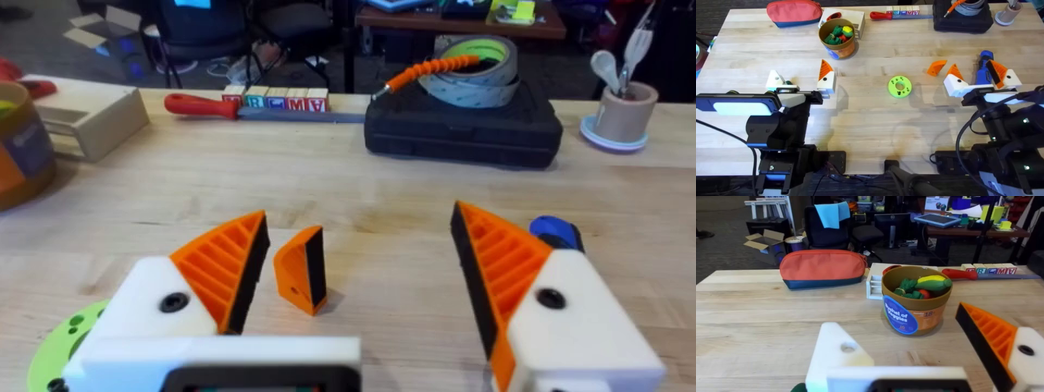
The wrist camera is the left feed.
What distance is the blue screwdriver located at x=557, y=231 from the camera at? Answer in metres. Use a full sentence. The camera is separated from the blue screwdriver located at x=557, y=231 by 0.355 m.
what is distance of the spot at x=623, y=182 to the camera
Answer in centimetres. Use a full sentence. In camera coordinates, the spot at x=623, y=182 has a depth of 46.8 cm.
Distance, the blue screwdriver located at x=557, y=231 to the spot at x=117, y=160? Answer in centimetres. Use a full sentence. The actual distance between the blue screwdriver located at x=557, y=231 and the spot at x=117, y=160 is close to 50.6 cm.
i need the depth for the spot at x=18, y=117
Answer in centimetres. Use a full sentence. The spot at x=18, y=117 is at a depth of 40.3 cm.
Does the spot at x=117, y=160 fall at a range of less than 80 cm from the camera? Yes
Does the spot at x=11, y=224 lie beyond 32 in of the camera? No
